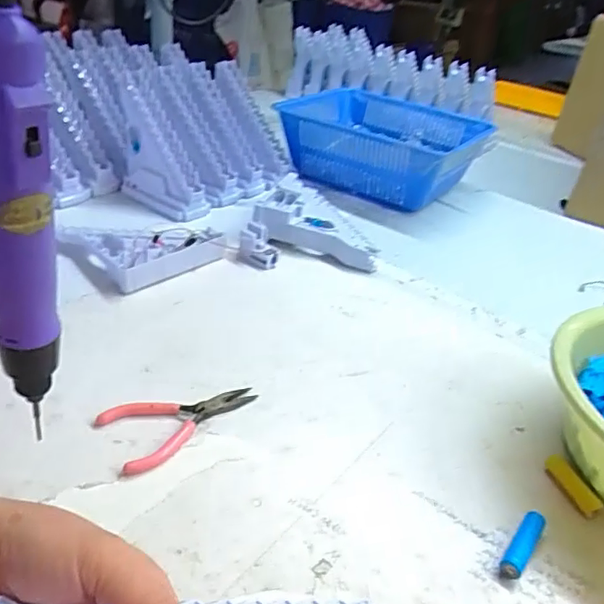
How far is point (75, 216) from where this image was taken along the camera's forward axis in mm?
703

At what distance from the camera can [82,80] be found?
0.766 m

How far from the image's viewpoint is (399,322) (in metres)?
0.572

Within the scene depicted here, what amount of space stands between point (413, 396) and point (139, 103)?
1.693 ft

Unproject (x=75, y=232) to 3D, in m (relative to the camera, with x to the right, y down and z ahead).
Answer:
(-0.259, -0.080, 0.636)

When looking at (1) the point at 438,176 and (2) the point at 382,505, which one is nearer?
(2) the point at 382,505

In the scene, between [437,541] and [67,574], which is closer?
[67,574]

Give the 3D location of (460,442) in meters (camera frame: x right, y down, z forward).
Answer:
(0.125, 0.111, 0.440)

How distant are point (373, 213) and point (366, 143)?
0.338ft

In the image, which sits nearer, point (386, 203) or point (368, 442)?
point (368, 442)

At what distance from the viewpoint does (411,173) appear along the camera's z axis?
0.784m

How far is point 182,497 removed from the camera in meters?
0.374

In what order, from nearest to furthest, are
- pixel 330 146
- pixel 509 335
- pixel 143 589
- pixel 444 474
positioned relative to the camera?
1. pixel 143 589
2. pixel 444 474
3. pixel 509 335
4. pixel 330 146

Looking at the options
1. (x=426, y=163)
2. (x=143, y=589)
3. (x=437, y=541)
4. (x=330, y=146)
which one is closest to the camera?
(x=143, y=589)

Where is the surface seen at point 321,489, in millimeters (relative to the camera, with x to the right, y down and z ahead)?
(14, 132, 391)

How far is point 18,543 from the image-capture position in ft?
0.749

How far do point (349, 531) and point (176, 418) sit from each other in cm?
15.7

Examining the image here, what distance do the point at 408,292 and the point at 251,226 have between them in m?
0.193

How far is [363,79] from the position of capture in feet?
3.822

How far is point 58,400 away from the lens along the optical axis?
1.408 feet

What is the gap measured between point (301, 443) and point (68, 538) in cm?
21.8

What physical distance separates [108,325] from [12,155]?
0.316 m

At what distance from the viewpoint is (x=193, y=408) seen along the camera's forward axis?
1.435 feet
